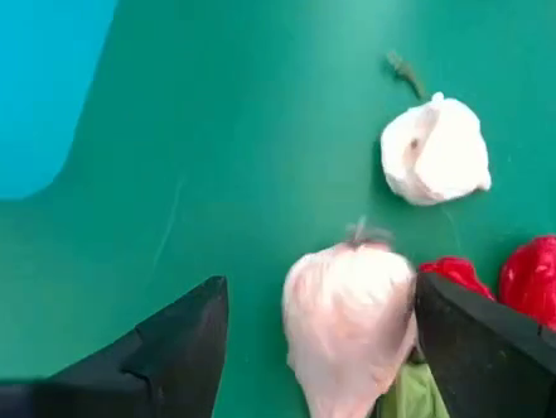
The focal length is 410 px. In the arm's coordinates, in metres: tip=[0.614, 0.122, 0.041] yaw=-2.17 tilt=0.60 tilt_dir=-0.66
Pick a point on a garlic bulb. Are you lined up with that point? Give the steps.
Garlic bulb: pixel (348, 331)
Where the gripper would land if lowered vertically: (313, 295)
Gap right in the picture ≈ 0.007 m
Gap up in the picture ≈ -0.010 m
Picture right, in the arm's axes = (cos(yaw), sin(yaw)) = (cos(-2.17), sin(-2.17)) = (-0.564, -0.826)
Picture up, in the arm's axes = (-sin(yaw), cos(yaw)) = (0.826, -0.564)
Move = gap right × picture right + gap up × picture up = 0.007 × (-0.564, -0.826) + (-0.010) × (0.826, -0.564) = (-0.012, 0.000) m
Target = tip + move = (0.614, 0.122) + (-0.012, 0.000) = (0.602, 0.122) m
Length of the move = √((-0.012)² + 0.000²) = 0.012 m
Lined up (within 0.02 m)? 0.012 < 0.02, so yes
